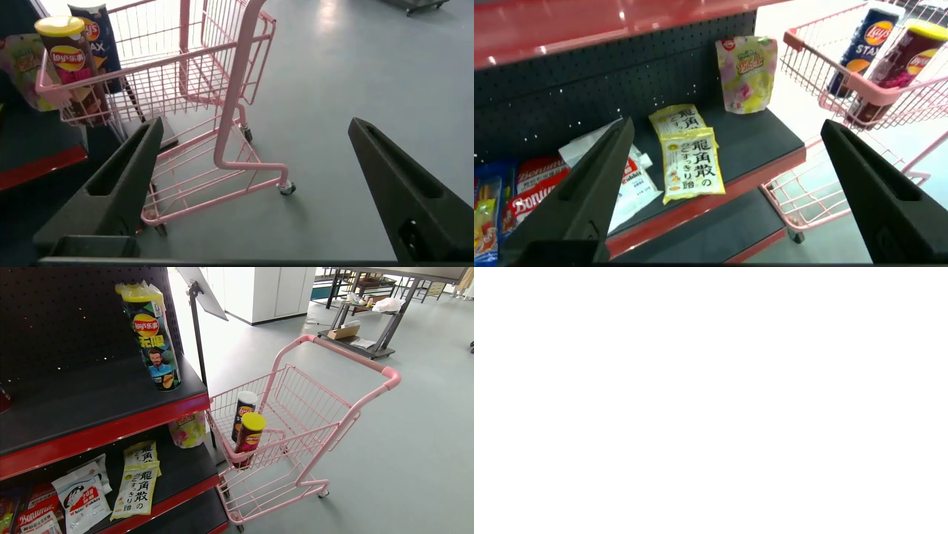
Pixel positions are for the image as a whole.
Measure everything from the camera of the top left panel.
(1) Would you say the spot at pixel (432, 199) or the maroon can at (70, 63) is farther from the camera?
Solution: The maroon can at (70, 63)
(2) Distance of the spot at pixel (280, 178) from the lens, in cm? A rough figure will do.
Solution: 97 centimetres
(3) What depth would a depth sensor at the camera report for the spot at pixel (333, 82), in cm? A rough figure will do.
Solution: 161 centimetres
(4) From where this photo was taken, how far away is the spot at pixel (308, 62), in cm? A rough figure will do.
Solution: 175 centimetres
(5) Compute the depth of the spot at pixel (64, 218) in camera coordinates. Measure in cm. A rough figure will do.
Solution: 7 centimetres
